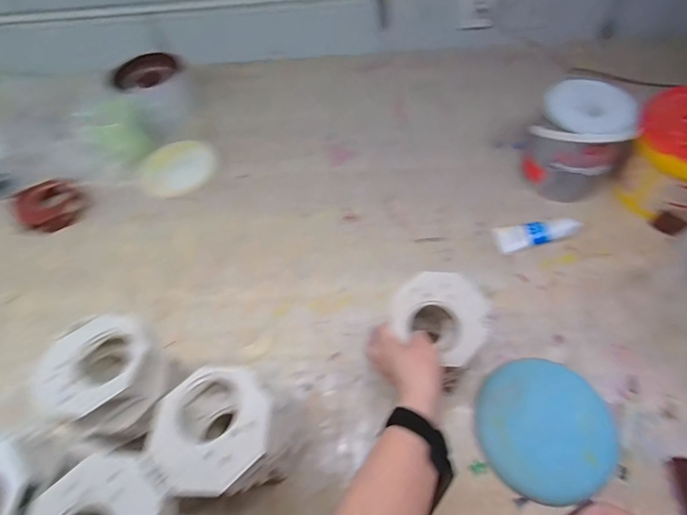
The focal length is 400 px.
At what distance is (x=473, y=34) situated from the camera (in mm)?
1040

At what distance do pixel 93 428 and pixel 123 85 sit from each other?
2.594 ft

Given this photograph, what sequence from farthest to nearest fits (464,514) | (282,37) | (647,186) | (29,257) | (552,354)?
1. (282,37)
2. (29,257)
3. (647,186)
4. (552,354)
5. (464,514)

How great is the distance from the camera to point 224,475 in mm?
387

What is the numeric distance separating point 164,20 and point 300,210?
0.737m

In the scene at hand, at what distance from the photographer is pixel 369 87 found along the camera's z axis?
1.014m

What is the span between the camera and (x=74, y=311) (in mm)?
719

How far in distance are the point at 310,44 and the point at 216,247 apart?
2.270 feet

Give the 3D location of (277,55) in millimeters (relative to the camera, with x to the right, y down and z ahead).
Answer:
(-186, -583, 1168)

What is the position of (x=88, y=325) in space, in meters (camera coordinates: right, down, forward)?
(-0.301, 0.082, 0.506)

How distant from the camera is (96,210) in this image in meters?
0.871

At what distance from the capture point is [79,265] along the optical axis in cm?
78.9

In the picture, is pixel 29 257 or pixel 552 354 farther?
pixel 29 257

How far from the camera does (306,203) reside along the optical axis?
0.830m

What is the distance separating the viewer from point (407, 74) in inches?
40.66

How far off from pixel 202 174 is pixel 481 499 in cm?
77.8

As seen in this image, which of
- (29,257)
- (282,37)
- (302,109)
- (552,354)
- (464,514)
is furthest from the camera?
(282,37)

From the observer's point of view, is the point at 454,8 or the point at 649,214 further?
the point at 454,8

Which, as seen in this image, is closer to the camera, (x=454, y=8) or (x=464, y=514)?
(x=464, y=514)

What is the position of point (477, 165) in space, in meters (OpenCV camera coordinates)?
(0.307, -0.210, 0.875)

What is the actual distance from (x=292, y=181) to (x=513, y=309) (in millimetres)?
512

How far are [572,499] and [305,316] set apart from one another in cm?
45.4

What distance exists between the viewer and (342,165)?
86.5 centimetres
